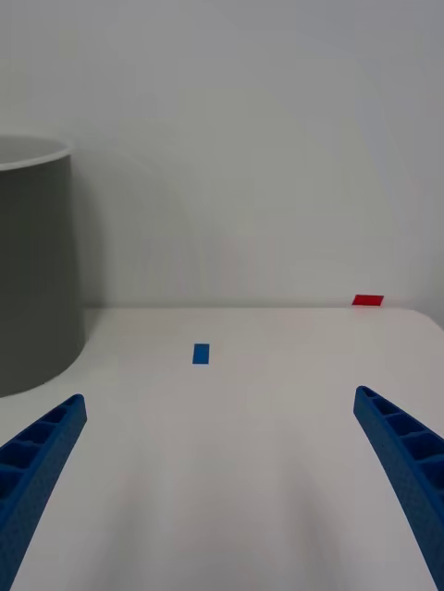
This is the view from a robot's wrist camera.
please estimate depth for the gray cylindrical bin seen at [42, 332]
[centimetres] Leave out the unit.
36.4

